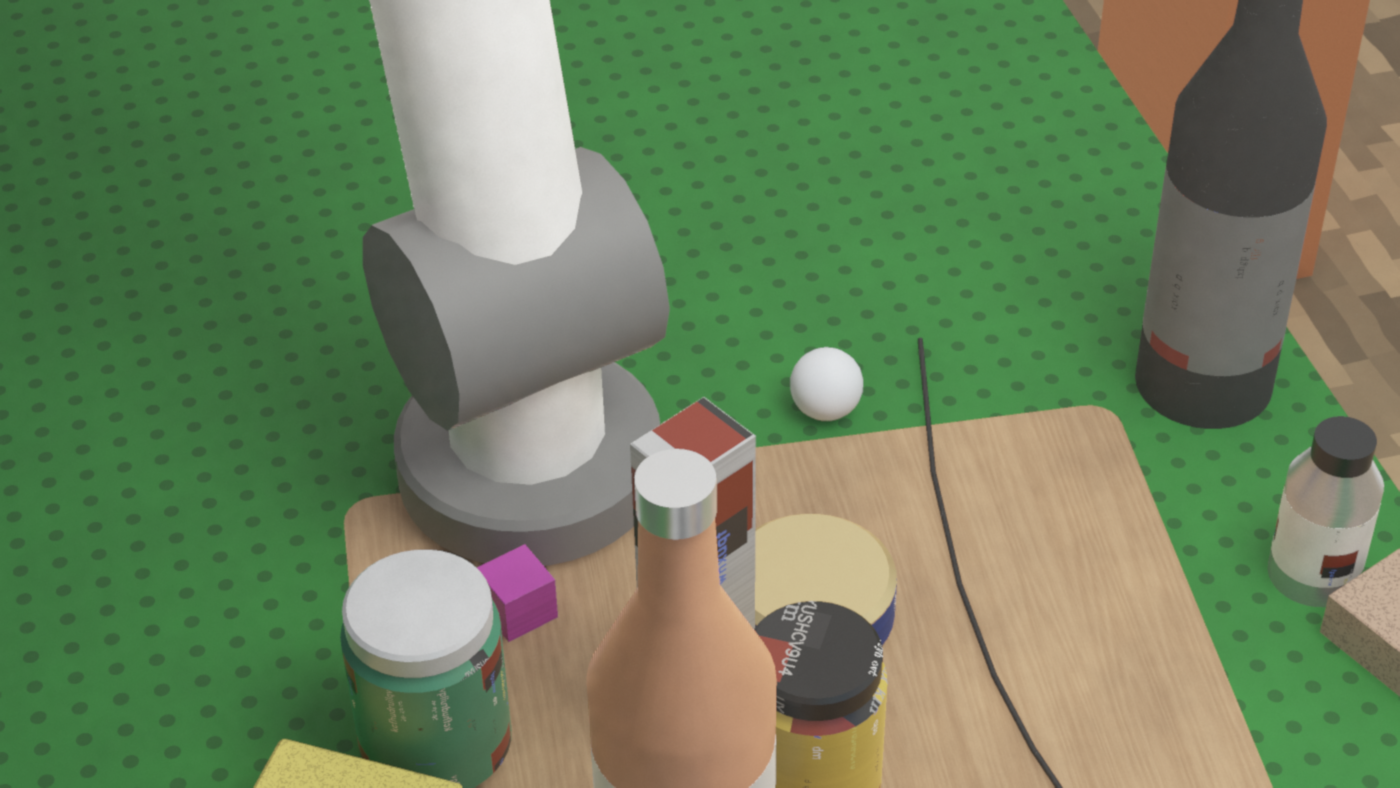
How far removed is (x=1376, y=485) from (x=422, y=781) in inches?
19.10

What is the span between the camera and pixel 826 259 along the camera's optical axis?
57.45 inches

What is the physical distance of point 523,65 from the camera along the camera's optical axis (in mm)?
1142

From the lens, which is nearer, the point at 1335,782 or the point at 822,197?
the point at 1335,782

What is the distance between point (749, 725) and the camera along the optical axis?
97.1 cm

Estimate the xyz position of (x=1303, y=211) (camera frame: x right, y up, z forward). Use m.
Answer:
(0.308, 0.093, 1.264)

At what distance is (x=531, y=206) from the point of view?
117.6cm

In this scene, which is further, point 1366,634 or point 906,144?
point 906,144

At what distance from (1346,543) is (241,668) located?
55.3 cm

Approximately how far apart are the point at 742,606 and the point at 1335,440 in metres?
0.304

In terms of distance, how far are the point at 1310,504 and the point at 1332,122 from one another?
134.1cm

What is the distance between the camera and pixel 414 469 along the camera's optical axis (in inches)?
50.75

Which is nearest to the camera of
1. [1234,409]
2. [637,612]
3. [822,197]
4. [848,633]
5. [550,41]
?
[637,612]

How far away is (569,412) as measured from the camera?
4.127ft

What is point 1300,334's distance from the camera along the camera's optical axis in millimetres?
2559

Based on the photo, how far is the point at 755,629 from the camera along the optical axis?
1.092 meters

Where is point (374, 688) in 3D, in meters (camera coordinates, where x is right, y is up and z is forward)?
(-0.148, -0.134, 1.123)
